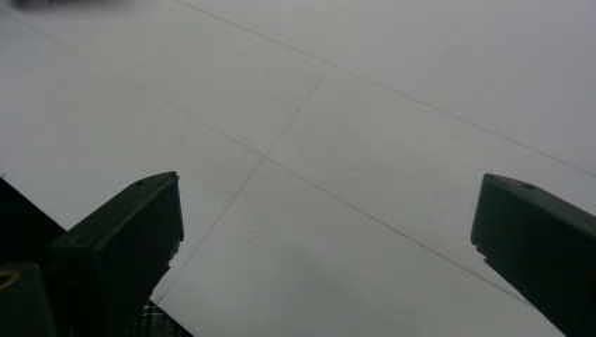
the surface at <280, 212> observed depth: 19.0 cm
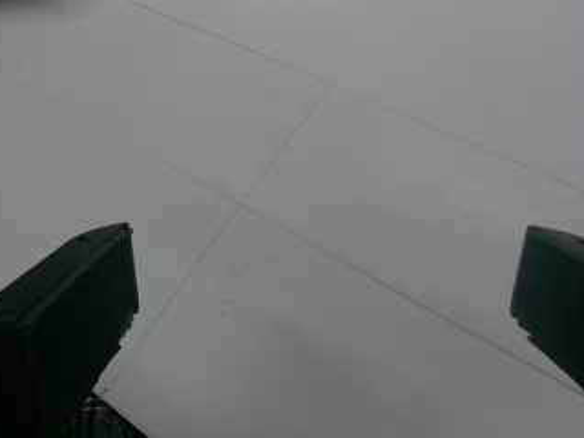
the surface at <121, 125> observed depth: 23.3 cm
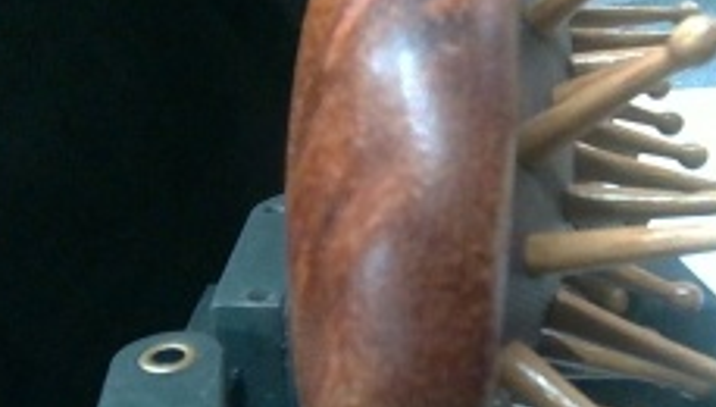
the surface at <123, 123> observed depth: 124.8 cm
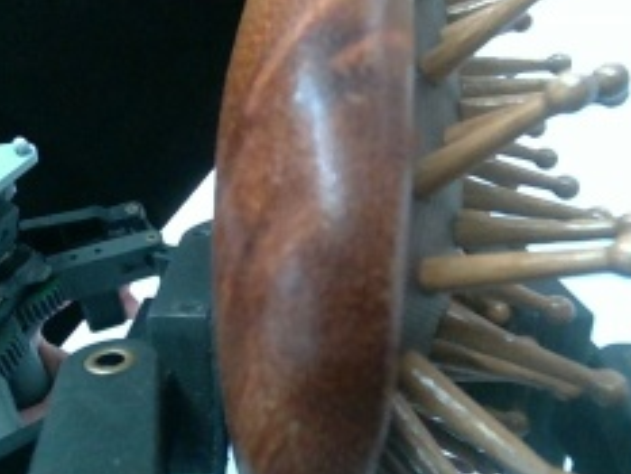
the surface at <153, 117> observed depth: 126.1 cm
